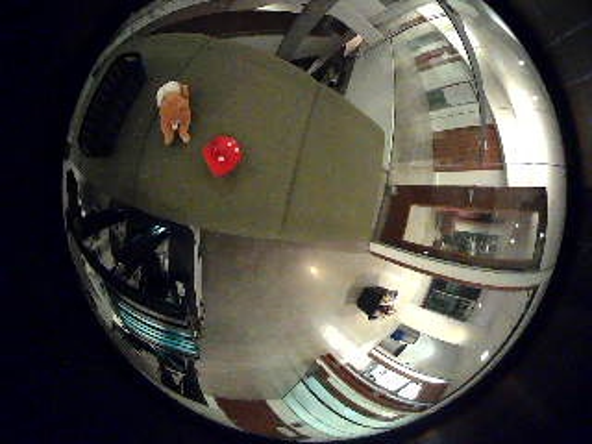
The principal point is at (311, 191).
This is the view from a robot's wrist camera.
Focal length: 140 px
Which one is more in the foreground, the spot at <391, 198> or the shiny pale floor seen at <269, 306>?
shiny pale floor seen at <269, 306>
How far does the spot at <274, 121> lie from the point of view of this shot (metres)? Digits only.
0.471
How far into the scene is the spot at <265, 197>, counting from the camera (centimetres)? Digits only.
46.5
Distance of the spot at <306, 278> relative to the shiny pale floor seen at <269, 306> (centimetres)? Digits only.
40.4
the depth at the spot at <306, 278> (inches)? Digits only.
41.8
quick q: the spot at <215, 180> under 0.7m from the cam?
yes
